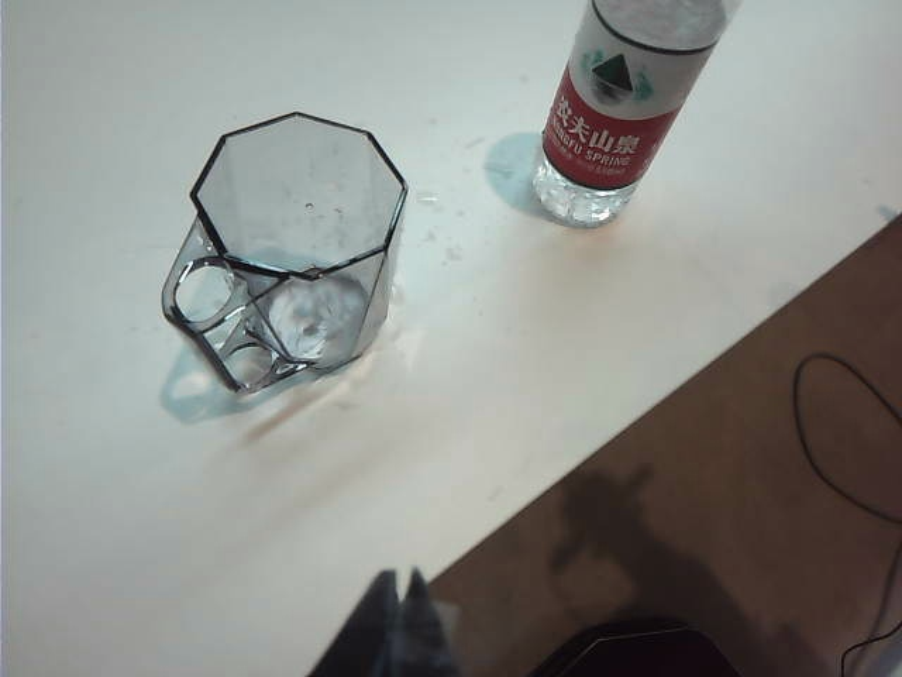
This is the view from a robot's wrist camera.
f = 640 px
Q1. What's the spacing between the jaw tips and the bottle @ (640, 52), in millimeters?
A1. 266

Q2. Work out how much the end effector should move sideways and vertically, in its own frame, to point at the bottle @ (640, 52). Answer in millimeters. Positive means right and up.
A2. [85, 53]

